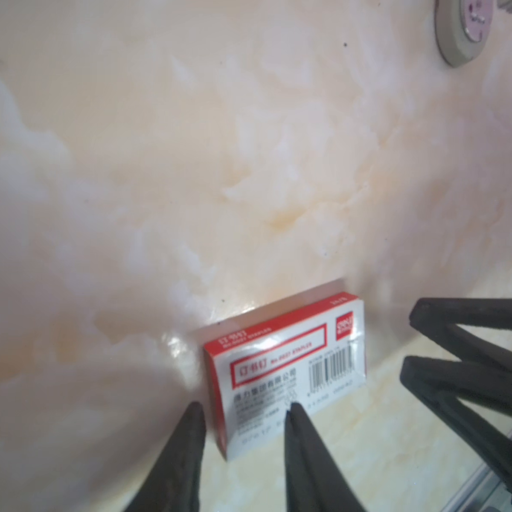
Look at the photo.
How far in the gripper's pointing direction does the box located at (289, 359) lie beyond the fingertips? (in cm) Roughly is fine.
2

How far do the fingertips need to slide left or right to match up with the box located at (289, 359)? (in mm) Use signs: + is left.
-18

